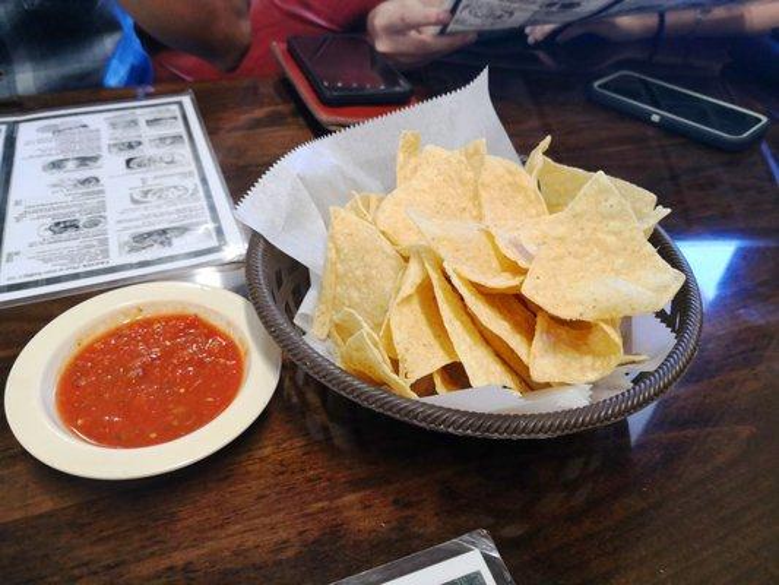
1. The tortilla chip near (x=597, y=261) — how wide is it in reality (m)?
0.083 m.
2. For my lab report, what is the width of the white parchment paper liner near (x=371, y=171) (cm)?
22.9 cm.
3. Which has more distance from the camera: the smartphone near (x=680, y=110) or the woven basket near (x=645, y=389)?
The smartphone.
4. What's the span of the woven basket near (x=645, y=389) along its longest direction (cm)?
19.3 cm.
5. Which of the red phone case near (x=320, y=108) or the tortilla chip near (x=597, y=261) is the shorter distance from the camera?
The tortilla chip.
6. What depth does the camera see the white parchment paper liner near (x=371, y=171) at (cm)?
54.2 cm.
